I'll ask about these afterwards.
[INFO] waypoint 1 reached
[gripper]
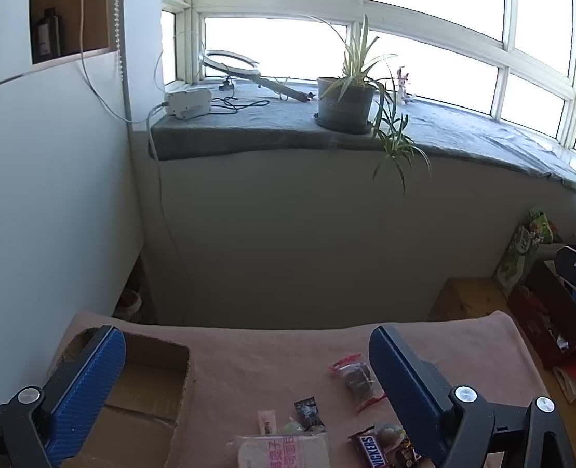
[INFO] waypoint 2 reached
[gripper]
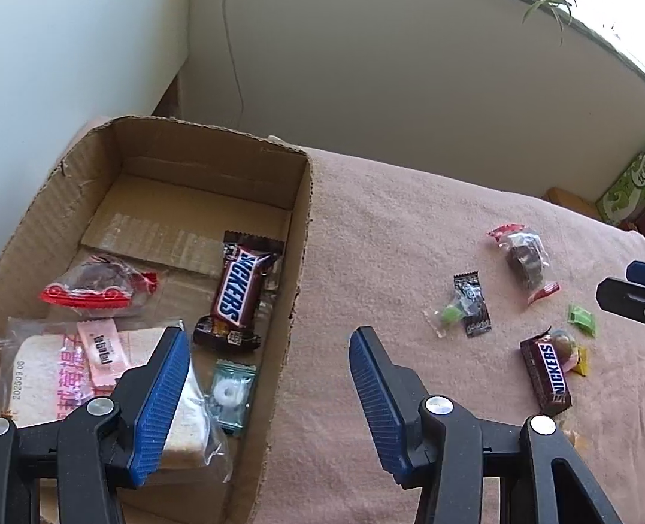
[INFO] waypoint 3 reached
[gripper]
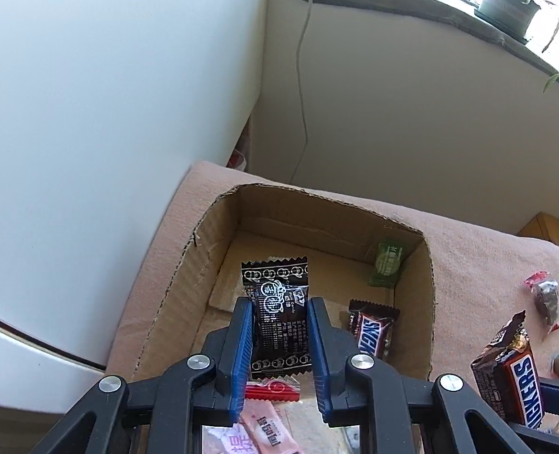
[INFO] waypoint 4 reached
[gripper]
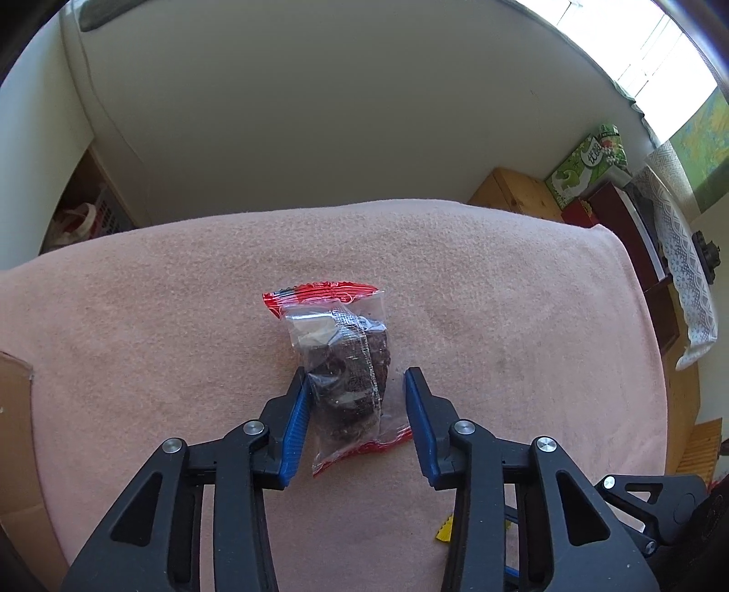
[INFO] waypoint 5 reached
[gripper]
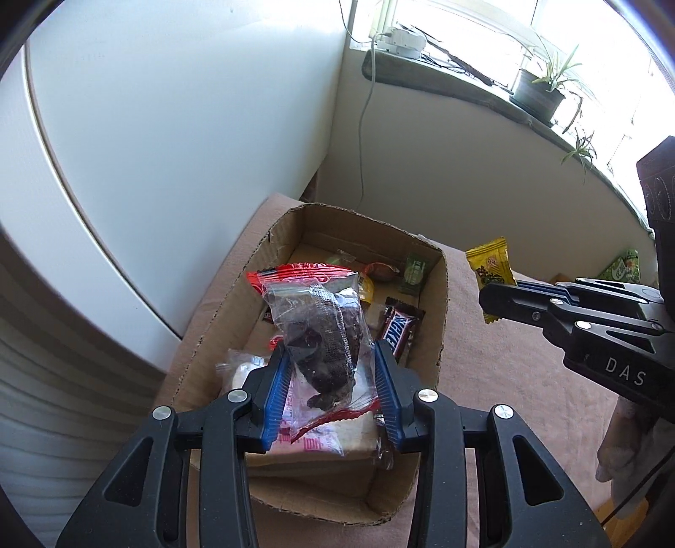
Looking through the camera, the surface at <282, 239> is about 26 cm away.
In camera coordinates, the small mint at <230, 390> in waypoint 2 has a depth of 21 cm.
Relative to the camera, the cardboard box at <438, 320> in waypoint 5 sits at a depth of 22 cm.
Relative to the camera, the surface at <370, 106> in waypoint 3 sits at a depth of 59 cm.
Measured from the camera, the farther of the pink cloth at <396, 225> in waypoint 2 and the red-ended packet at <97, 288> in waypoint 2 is the pink cloth.
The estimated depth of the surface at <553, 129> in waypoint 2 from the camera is 71 cm.
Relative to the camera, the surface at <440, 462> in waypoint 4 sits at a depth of 7 cm.
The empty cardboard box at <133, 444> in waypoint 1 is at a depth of 29 cm.
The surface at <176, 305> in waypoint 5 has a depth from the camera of 21 cm.
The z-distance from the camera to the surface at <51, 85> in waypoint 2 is 23 cm.
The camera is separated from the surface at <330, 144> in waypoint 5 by 64 cm.
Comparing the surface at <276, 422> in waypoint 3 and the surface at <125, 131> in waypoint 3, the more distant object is the surface at <125, 131> in waypoint 3.
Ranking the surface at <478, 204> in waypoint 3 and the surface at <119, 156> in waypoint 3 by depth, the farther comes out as the surface at <478, 204> in waypoint 3.
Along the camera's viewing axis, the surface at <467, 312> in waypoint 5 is 28 cm out.
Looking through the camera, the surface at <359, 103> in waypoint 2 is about 69 cm away.
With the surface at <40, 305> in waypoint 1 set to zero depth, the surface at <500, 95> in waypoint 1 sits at 124 cm.
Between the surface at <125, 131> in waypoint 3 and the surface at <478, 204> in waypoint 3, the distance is 90 cm.
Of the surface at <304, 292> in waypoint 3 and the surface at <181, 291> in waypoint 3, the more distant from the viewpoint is the surface at <181, 291> in waypoint 3.
